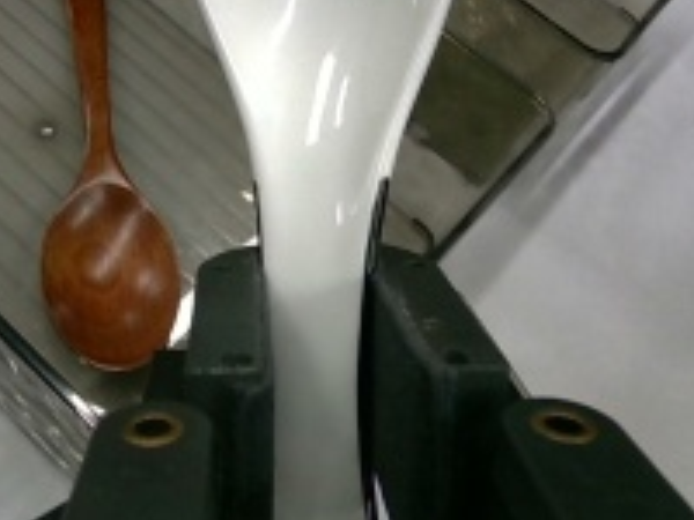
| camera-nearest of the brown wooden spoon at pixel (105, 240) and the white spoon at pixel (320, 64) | The white spoon. |
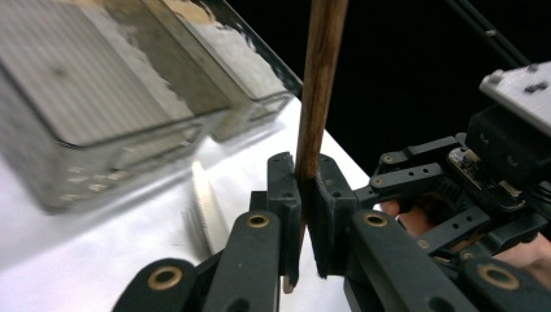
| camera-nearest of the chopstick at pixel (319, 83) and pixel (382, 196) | The chopstick at pixel (319, 83). |
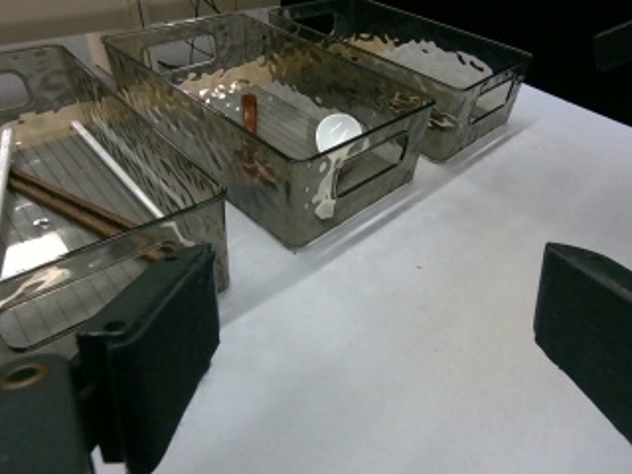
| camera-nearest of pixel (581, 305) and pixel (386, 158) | Pixel (581, 305). |
